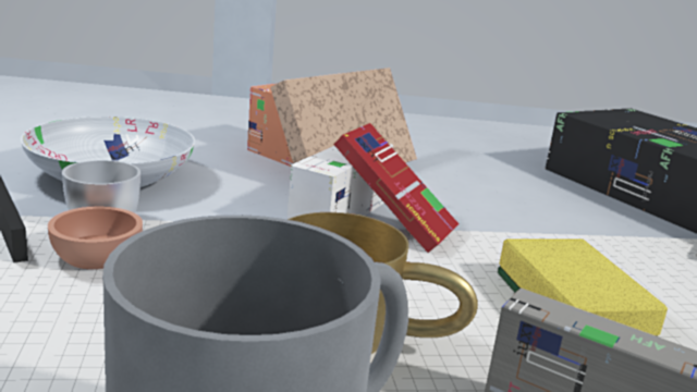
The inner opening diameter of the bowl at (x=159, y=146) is 13.2 cm.
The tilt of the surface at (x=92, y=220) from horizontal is 79 degrees.
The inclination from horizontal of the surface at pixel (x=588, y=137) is 90 degrees.
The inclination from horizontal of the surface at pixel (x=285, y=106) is 89 degrees.
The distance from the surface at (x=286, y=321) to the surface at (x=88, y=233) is 22.8 cm.
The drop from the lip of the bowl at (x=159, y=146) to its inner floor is 3.3 cm.
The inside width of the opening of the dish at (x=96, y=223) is 4.9 cm.
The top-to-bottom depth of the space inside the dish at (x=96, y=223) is 1.7 cm.
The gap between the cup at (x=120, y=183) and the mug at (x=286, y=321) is 20.8 cm.
